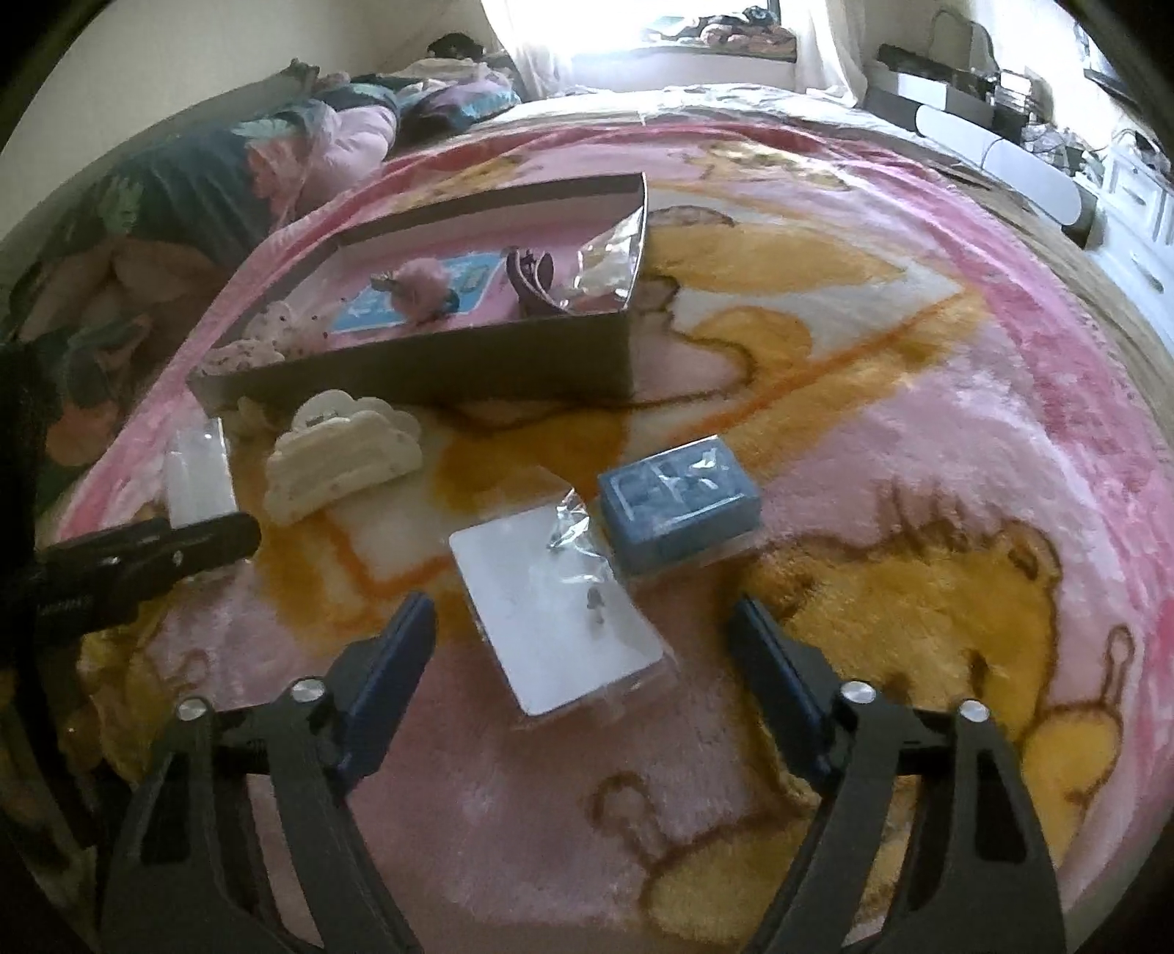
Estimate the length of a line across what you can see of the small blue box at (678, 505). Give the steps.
Physical size ≈ 3.2 cm
Endpoints: (660, 453), (696, 555)
Apparent size = √((696 − 660)² + (555 − 453)²) = 108 px
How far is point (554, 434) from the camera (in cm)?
17.7
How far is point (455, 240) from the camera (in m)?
0.334
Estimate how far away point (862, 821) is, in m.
0.040
